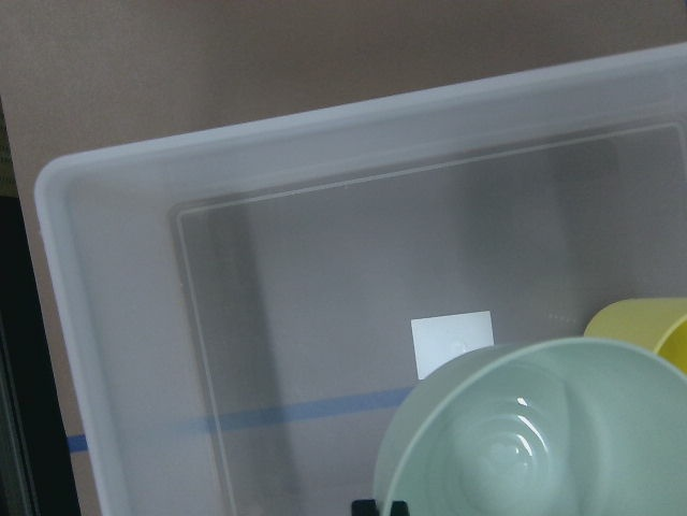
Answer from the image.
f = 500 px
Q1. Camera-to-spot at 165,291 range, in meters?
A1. 0.280

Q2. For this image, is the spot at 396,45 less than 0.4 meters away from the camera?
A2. yes

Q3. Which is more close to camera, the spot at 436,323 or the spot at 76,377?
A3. spot at 76,377

